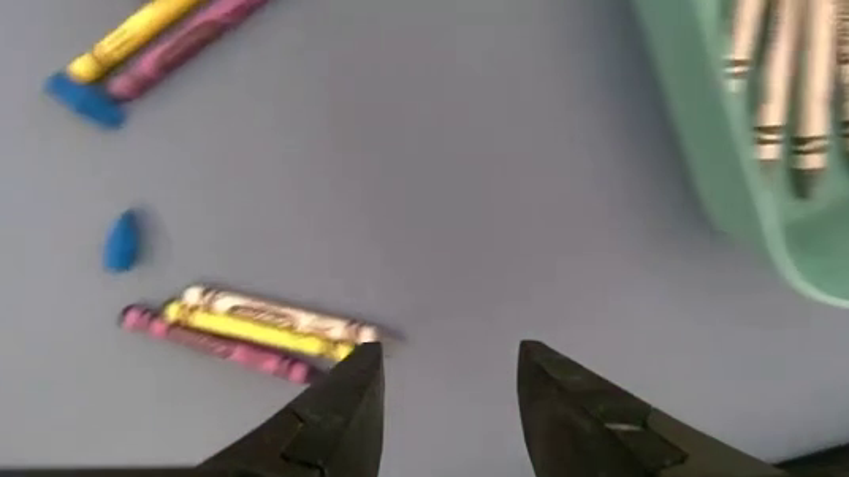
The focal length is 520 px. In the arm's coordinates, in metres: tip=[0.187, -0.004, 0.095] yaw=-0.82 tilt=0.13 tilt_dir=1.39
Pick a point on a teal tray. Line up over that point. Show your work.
Teal tray: pixel (778, 238)
Going straight down, the gripper lands at: (450, 264)
Offset right in the image ≈ 0.091 m
Offset up in the image ≈ 0.022 m
Image right, in the arm's axes = (cos(yaw), sin(yaw)) = (cos(-0.82), sin(-0.82)) = (0.682, -0.731)
Image up, in the arm's axes = (-sin(yaw), cos(yaw)) = (0.731, 0.682)
Move = offset right × image right + offset up × image up = 0.091 × (0.682, -0.731) + 0.022 × (0.731, 0.682) = (0.078, -0.052) m
New position = tip + move = (0.187, -0.004) + (0.078, -0.052) = (0.265, -0.056) m
Length of the move = √(0.078² + (-0.052)²) = 0.094 m
Lined up before the move (within 0.02 m)? 0.094 ≥ 0.02, so no
